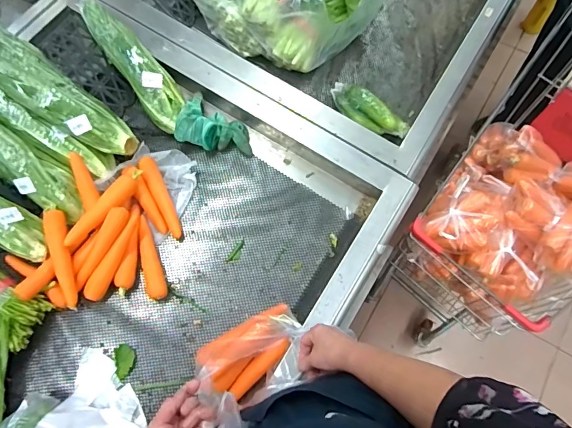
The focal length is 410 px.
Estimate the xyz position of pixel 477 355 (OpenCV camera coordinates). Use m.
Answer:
(0.707, 0.524, 1.516)

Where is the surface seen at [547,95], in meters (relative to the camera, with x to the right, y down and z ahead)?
(0.715, -0.325, 1.121)

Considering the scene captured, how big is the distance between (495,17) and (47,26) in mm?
1088

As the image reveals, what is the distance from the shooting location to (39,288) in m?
0.754

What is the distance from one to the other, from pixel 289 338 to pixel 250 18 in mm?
671

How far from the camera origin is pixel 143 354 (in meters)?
0.771

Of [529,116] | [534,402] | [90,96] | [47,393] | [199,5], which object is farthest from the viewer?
[529,116]

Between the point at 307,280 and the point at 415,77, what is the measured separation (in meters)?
0.587

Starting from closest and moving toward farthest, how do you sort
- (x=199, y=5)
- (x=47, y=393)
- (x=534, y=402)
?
(x=534, y=402) < (x=47, y=393) < (x=199, y=5)

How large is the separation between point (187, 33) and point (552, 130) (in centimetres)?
101.6

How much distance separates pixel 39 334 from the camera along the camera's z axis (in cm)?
77.7

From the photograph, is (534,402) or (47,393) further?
(47,393)

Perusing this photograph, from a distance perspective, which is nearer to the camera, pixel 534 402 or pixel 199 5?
pixel 534 402

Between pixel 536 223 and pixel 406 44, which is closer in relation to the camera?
pixel 536 223

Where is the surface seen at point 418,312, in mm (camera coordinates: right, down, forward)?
(513, 383, 1591)

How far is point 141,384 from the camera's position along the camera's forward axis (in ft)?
2.470

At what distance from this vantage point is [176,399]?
0.560 metres

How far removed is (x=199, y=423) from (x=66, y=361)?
1.158 feet

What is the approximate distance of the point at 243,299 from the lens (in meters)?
0.817

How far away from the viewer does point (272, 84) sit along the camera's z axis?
0.921m

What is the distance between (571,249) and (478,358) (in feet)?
2.638

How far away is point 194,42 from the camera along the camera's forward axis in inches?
37.45

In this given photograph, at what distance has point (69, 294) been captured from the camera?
29.95 inches
